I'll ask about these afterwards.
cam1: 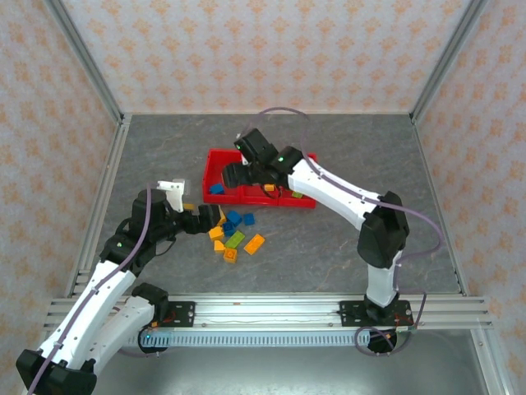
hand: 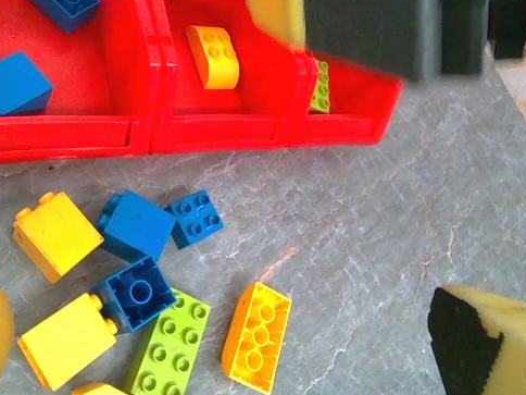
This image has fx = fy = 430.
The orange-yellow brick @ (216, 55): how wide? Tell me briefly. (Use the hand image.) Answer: Side to side, the width of the orange-yellow brick @ (216, 55) is about 35 mm.
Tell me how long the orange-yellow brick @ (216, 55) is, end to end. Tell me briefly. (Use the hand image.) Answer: Tip to tip, the orange-yellow brick @ (216, 55) measures about 59 mm.
